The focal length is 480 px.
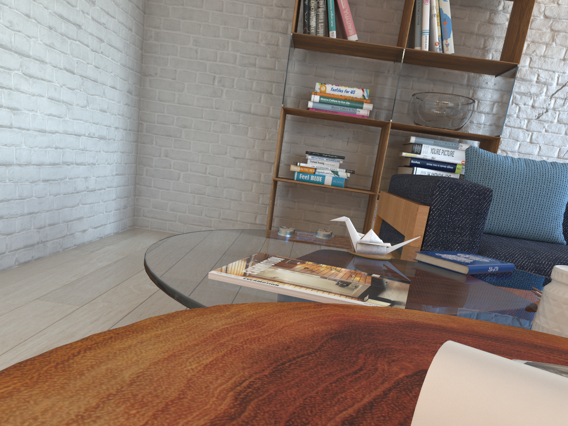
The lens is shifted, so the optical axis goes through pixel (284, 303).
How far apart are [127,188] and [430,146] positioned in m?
2.02

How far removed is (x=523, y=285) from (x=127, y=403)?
1060 mm

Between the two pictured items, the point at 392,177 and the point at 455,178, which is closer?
the point at 455,178

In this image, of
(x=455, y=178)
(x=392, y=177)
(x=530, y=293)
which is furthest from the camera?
(x=392, y=177)

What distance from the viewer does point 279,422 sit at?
0.32 meters

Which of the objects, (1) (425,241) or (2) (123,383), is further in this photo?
(1) (425,241)

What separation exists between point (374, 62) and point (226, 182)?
1267 millimetres

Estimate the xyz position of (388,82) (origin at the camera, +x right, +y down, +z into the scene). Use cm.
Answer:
(69, -146, 321)

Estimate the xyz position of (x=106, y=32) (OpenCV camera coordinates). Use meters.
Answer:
(-0.99, -1.50, 2.69)

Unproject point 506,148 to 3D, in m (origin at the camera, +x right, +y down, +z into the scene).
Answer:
(1.51, -1.04, 3.27)

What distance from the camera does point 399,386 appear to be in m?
0.41

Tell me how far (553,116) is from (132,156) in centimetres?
284

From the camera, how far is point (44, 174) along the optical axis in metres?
2.28

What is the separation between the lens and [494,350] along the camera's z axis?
53 centimetres

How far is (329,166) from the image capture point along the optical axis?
3120 mm

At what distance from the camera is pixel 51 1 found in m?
2.13

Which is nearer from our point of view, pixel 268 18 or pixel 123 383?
pixel 123 383

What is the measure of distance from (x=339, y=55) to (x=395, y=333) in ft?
10.3

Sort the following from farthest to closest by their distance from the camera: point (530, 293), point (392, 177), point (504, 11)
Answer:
1. point (504, 11)
2. point (392, 177)
3. point (530, 293)

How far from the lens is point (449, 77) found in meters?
3.18

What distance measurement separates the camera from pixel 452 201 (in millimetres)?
1642

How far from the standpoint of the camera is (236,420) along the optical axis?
318 millimetres

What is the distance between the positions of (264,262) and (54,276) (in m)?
1.52
